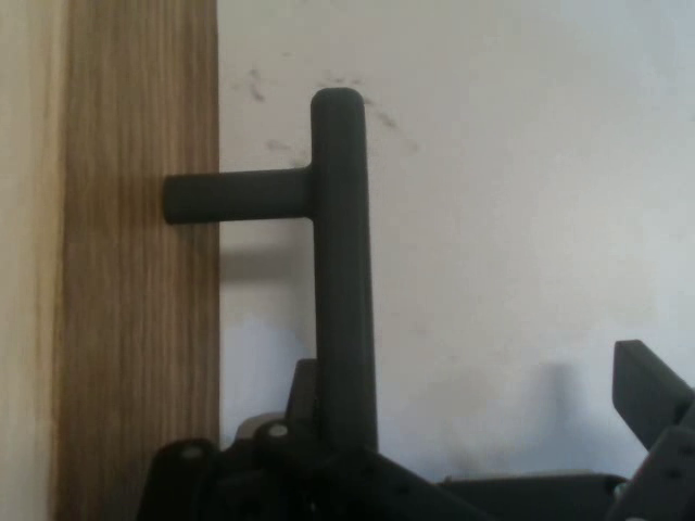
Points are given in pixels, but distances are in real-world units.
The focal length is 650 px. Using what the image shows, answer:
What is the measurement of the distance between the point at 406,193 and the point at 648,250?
86 mm

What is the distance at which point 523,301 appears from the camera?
0.231m

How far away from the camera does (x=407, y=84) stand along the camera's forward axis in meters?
0.246

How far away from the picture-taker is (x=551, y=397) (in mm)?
225

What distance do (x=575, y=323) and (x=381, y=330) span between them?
6.7 cm

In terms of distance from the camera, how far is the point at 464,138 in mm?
241

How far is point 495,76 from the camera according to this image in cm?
24.3

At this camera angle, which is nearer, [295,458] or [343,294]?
[295,458]

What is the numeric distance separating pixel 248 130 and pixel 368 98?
0.047 metres

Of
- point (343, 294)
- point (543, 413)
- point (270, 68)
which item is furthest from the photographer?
point (270, 68)

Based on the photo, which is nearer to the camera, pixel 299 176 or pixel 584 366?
pixel 299 176

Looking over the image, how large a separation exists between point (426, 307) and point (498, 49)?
10.0cm

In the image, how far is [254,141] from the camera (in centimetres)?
24.9

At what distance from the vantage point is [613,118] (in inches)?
9.33

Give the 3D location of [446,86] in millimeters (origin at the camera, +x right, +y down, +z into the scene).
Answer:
(37, -65, 245)

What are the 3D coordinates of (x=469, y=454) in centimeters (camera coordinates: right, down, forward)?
(4.1, 6.7, 22.5)

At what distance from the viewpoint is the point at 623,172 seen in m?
0.234

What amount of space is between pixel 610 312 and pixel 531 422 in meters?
0.047

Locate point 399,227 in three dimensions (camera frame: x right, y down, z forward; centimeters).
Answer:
(1.9, -1.2, 23.9)

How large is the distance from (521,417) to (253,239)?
11.4 cm

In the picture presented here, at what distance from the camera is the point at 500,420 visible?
226 millimetres

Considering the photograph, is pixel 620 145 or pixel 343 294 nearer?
pixel 343 294

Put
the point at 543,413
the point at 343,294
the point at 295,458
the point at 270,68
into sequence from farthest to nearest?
the point at 270,68
the point at 543,413
the point at 343,294
the point at 295,458
